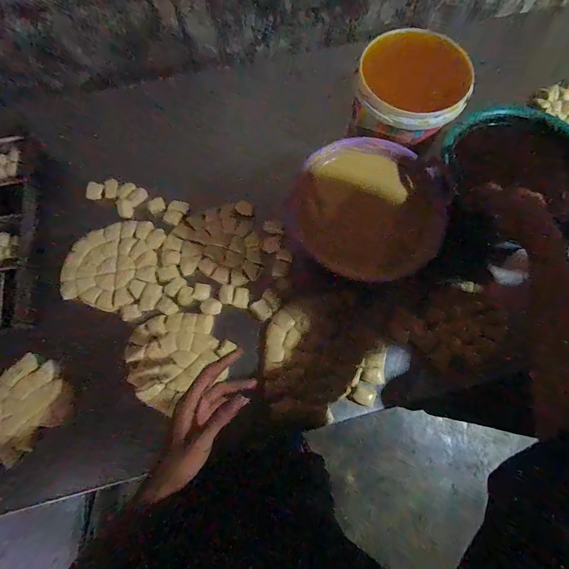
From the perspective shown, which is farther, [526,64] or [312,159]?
[526,64]

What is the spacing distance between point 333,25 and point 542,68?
918 millimetres

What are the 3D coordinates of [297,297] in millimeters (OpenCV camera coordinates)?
(27, 25, 617)

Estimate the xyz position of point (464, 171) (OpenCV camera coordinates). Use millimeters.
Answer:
(332, -209, 564)

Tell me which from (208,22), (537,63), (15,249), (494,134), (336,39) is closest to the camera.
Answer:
(494,134)

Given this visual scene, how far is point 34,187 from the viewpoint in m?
0.682

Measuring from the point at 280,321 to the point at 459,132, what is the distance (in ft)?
1.645

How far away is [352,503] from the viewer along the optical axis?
123.8 centimetres

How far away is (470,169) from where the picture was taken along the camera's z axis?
560 millimetres

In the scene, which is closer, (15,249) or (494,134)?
(494,134)

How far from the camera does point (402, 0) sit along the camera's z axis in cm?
101.1

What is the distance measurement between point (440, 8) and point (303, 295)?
1197 mm

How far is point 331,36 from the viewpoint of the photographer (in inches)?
42.12

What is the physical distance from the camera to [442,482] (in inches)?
48.48

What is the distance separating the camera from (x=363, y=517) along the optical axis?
1.198 meters

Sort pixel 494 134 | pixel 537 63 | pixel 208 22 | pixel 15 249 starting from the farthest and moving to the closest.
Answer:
pixel 537 63, pixel 208 22, pixel 15 249, pixel 494 134

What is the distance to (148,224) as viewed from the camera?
26.17 inches

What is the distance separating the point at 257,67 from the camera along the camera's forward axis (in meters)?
1.113

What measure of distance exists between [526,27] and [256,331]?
1.583 m

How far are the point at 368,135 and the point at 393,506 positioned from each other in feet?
4.299

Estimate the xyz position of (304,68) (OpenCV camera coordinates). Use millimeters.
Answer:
(77, -802, 1145)

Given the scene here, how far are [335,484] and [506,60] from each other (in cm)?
191.5

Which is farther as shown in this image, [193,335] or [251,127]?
[251,127]
